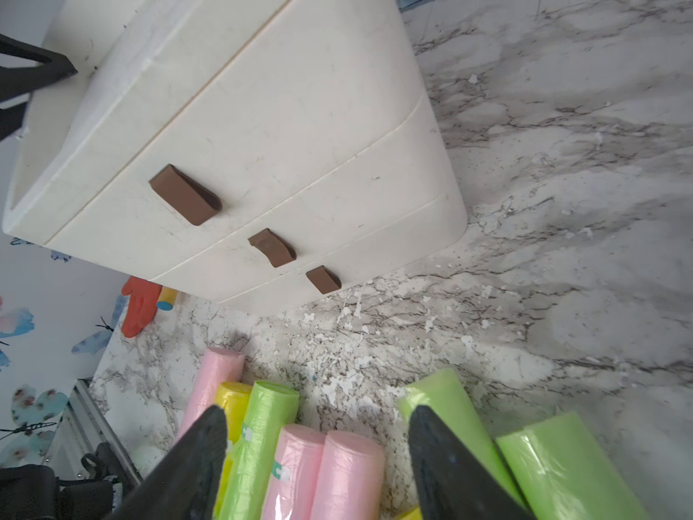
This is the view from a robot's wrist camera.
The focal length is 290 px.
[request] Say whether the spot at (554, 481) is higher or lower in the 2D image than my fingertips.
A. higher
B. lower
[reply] B
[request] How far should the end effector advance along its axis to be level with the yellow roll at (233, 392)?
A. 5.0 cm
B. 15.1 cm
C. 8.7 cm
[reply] B
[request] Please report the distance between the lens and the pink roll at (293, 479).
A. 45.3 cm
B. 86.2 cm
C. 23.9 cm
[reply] C
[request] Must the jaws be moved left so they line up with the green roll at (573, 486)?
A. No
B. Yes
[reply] A
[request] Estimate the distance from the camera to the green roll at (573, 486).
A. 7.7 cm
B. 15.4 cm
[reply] B
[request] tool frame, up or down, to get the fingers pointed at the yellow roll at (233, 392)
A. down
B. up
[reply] A
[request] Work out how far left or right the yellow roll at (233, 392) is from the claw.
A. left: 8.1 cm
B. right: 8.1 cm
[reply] A
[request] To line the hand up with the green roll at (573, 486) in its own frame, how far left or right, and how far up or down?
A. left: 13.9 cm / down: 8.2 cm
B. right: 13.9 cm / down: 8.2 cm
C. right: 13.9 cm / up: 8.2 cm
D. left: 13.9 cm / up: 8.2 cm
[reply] B
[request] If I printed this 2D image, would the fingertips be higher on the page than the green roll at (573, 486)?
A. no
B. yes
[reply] B
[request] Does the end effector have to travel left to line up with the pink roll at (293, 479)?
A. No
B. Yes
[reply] B
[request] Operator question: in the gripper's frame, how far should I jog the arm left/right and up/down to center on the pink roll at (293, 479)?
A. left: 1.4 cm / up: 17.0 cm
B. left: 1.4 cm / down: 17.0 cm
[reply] B
